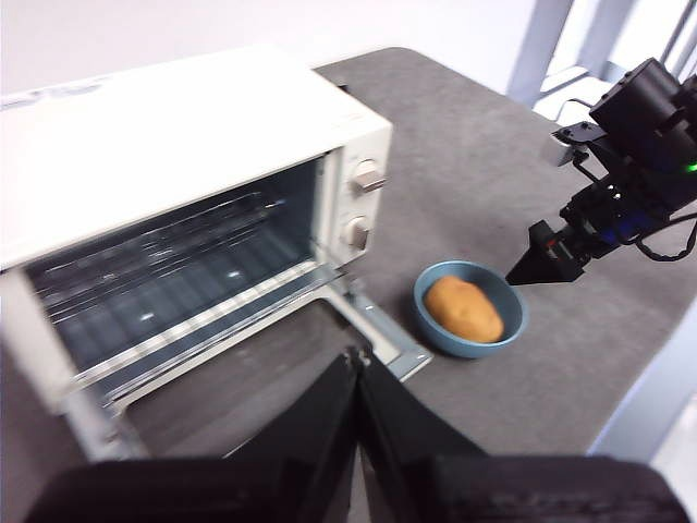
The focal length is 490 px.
Query: Which half, bottom or top, does the potato occupy after the frame is given a three-quarter turn anticlockwise?
A: top
B: bottom
Result: B
Query: To tow the potato toward the nearer side edge of the picture, do you pull it right?
A: no
B: yes
Result: B
